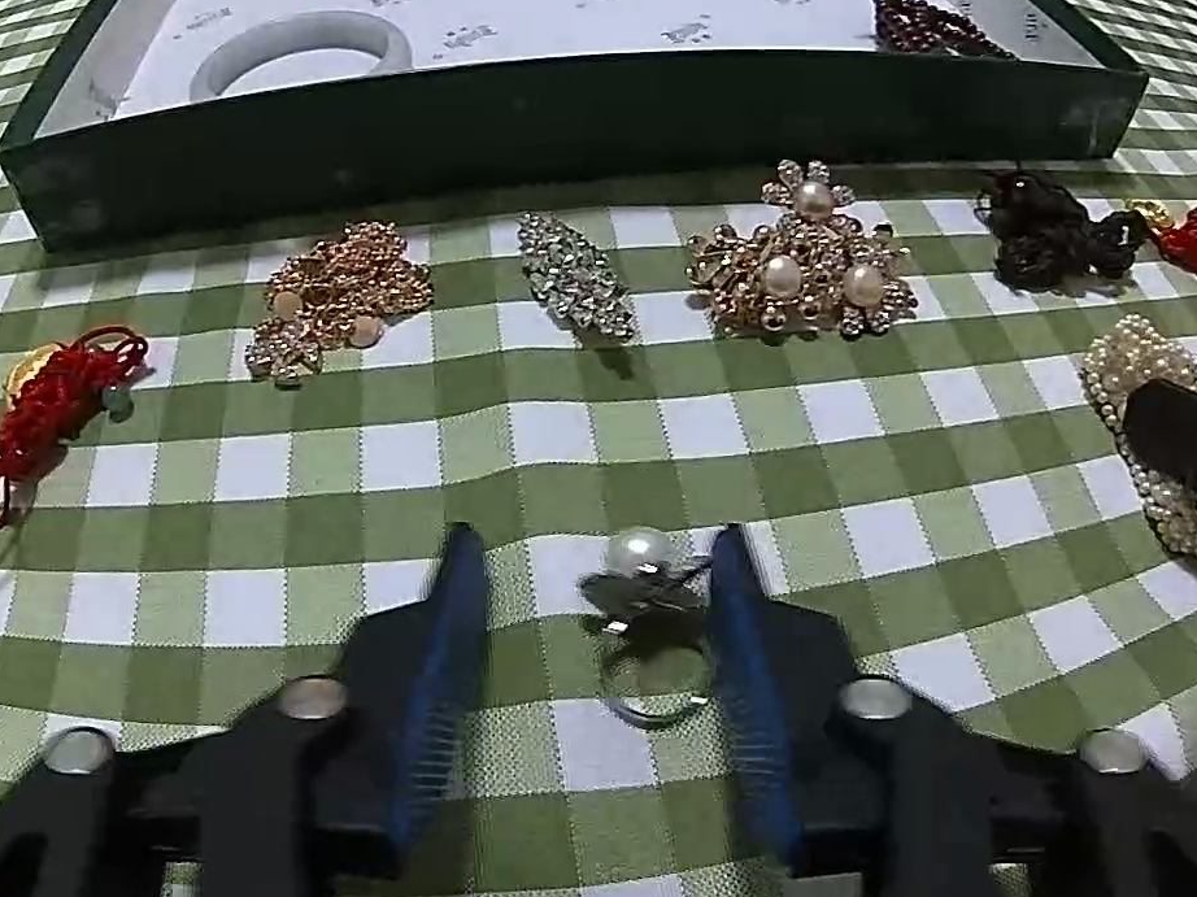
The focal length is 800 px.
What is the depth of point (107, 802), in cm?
5.8
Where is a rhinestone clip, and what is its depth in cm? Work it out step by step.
Position in the image: (577, 294)
Endpoints: (546, 312), (606, 253)
Apparent size = sqrt((606 - 546)^2 + (312 - 253)^2) = 84 px
Physical size: about 1.8 cm
Depth = focal length * physical size / apparent size = 800 * 1.8 / 84 = 17.1 cm
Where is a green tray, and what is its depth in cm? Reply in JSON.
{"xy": [574, 125], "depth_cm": 18.3}
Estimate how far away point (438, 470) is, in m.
0.14
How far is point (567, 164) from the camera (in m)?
0.19
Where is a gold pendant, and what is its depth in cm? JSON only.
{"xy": [1184, 235], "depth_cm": 19.1}
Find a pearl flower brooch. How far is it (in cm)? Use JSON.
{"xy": [801, 274], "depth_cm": 16.3}
